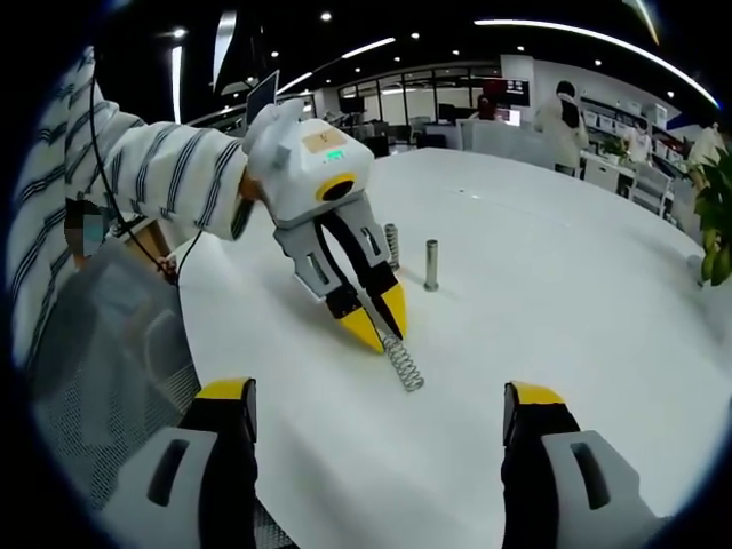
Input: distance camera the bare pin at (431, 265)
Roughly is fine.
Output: 0.25 m.
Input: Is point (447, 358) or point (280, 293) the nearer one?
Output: Point (447, 358).
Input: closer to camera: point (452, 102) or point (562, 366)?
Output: Point (562, 366).
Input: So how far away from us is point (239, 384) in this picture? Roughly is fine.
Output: 0.09 m.
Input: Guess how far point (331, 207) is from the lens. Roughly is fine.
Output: 0.18 m.
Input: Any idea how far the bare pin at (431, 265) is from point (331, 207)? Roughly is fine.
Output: 0.12 m.
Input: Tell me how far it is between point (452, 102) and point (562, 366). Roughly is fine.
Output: 6.03 m.
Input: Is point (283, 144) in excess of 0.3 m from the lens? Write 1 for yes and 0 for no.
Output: 0
